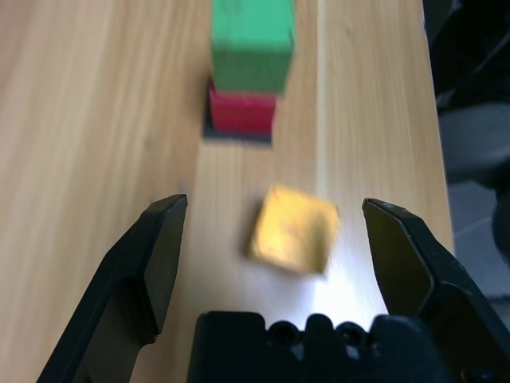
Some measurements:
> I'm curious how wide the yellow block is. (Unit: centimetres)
4 centimetres
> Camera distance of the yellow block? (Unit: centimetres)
16 centimetres
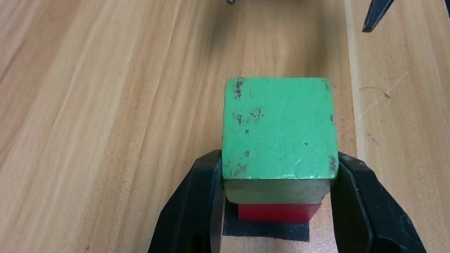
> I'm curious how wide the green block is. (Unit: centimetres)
4 centimetres
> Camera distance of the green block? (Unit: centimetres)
11 centimetres
